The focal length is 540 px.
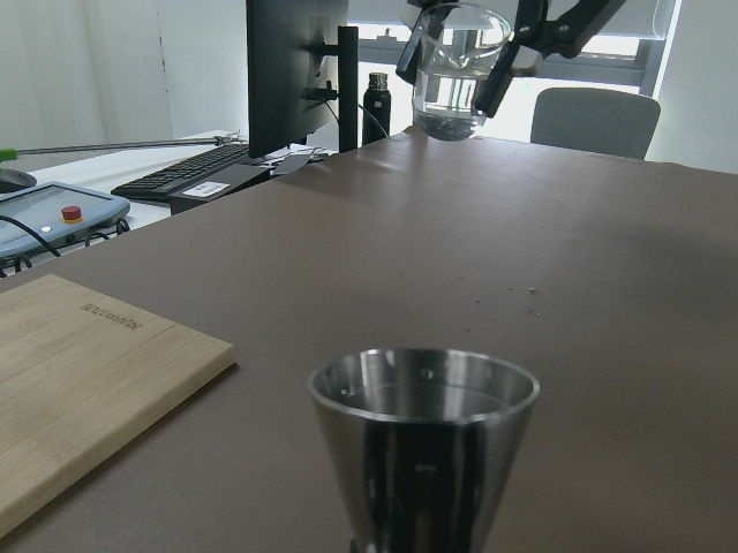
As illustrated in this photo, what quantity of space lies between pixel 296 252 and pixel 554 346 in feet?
1.034

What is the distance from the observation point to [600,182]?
973 millimetres

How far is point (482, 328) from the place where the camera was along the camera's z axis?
0.507 meters

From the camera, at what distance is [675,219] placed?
0.807 meters

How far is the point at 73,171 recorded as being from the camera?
1.236 m

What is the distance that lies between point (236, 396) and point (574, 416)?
25.4cm

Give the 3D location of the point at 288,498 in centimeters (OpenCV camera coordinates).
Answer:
(-4.9, 13.2, 32.4)

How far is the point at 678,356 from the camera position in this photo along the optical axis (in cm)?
47.7

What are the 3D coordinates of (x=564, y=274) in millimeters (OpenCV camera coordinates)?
(225, -6, 620)

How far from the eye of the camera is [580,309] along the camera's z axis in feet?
1.799

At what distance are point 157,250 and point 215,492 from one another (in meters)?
0.382

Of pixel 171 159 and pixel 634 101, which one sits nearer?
pixel 171 159

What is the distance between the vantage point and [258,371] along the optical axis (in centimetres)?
43.5

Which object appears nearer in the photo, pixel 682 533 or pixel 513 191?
pixel 682 533

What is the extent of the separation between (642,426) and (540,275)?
248mm

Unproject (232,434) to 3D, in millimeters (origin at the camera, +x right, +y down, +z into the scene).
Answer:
(-95, 107, 370)

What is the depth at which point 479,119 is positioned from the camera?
12.60 inches

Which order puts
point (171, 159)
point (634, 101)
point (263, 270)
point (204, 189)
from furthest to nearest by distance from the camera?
point (634, 101)
point (171, 159)
point (204, 189)
point (263, 270)

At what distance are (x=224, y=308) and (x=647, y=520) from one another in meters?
0.387

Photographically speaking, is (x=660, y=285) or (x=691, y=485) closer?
(x=691, y=485)

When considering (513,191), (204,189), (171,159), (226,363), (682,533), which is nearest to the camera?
(682,533)

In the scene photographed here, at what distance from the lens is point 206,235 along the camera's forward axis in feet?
2.237

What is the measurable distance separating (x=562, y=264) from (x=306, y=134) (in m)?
0.637
